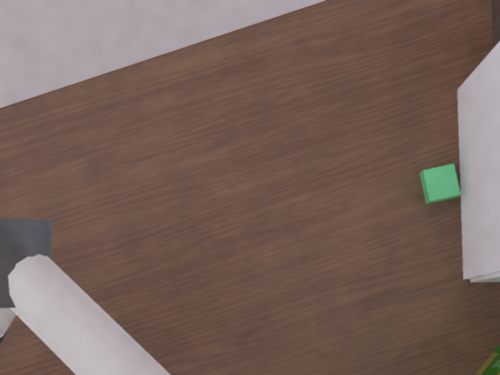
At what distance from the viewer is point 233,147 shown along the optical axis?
177.7 cm

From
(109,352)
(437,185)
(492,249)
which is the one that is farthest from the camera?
(437,185)

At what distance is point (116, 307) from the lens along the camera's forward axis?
5.782 ft

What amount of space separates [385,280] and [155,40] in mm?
1081

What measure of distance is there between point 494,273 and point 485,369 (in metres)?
0.165

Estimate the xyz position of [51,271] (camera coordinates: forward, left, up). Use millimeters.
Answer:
(1380, 166, -70)

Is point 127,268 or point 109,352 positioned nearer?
point 109,352

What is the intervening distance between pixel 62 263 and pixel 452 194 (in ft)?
1.382

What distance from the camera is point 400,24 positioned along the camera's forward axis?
70.43 inches

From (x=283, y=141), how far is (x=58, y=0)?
106.7 cm

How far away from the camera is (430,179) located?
1740 mm

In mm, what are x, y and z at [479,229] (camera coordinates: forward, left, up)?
(1637, -227, -41)

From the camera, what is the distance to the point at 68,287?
4.488 ft

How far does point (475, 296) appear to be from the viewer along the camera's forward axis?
176.4 centimetres

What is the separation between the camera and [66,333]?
1.340 m

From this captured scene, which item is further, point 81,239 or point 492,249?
point 81,239

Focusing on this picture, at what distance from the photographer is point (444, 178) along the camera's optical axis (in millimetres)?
1740

